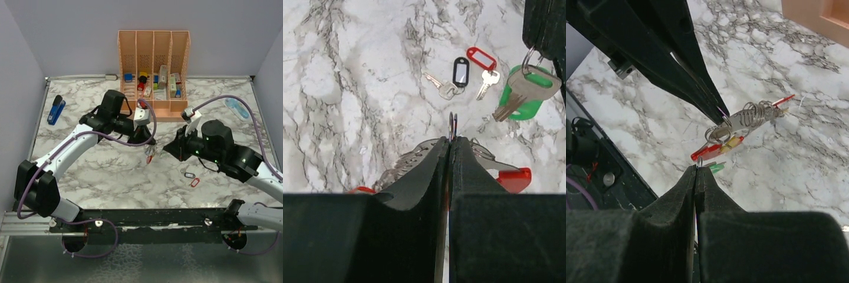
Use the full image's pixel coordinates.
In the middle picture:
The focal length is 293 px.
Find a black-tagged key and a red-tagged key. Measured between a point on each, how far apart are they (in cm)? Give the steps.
Black-tagged key: at (461, 72), depth ~ 41.1 cm
Red-tagged key: at (481, 59), depth ~ 42.1 cm
Gap in the image plane ~ 3.4 cm
Depth gap = 42.1 - 41.1 = 1.0 cm
Straight-line distance = sqrt(gap in the image plane**2 + depth gap**2) = sqrt(3.4**2 + 1.0**2) = 3.5 cm
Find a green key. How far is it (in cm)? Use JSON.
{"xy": [526, 94], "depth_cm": 14.7}
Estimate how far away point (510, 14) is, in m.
0.461
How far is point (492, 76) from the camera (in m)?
0.414
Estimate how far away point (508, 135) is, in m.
0.385
